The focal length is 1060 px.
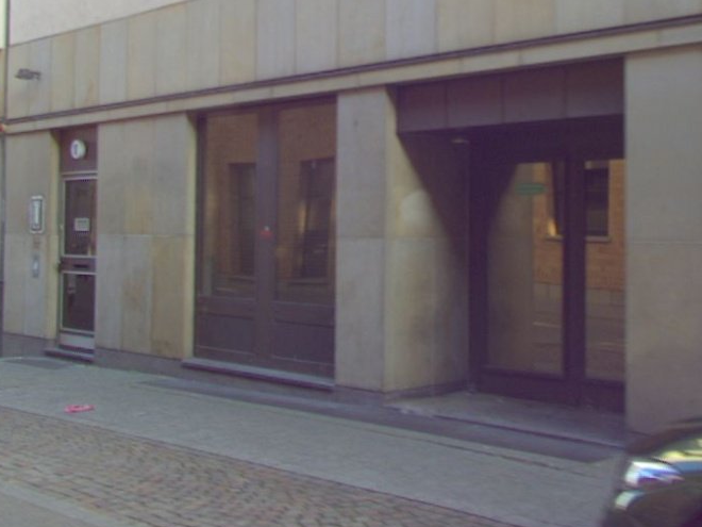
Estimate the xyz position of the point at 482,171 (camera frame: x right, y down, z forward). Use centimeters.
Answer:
(120, -81, 955)

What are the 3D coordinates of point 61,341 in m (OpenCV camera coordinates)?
(-3.55, 0.92, 13.40)

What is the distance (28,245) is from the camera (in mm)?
13787

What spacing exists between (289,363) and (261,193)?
1.63 metres

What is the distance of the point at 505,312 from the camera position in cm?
989

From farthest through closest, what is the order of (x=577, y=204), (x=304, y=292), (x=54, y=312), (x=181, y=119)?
(x=54, y=312) → (x=181, y=119) → (x=304, y=292) → (x=577, y=204)

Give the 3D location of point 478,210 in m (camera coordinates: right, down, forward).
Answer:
(1.18, -0.48, 9.72)

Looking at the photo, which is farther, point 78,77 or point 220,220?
point 78,77

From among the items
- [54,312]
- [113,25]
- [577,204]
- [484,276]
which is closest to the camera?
[577,204]

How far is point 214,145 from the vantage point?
11466 mm

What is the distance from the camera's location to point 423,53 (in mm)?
8596

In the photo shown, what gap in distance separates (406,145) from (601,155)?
5.44 feet

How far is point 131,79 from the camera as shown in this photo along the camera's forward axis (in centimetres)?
1193

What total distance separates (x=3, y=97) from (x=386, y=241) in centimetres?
760

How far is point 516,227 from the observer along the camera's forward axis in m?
10.1

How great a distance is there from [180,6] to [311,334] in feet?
12.4

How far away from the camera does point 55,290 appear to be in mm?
13541

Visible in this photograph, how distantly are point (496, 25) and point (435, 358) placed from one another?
2956 millimetres

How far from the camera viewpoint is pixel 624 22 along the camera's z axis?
23.5ft

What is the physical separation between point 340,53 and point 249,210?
2399 millimetres

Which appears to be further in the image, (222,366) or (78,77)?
(78,77)

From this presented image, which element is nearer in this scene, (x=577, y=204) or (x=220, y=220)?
(x=577, y=204)

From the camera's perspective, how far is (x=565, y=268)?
8.99 m
